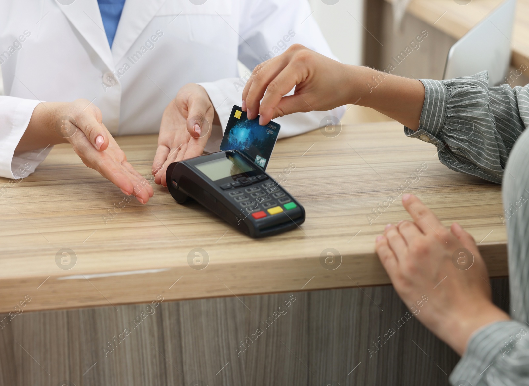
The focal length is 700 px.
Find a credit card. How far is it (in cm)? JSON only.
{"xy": [250, 137], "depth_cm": 82.3}
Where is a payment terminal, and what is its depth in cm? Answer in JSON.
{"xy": [236, 192], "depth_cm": 73.2}
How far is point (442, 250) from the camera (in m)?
0.67
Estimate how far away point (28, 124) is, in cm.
87.6
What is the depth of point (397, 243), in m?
0.68
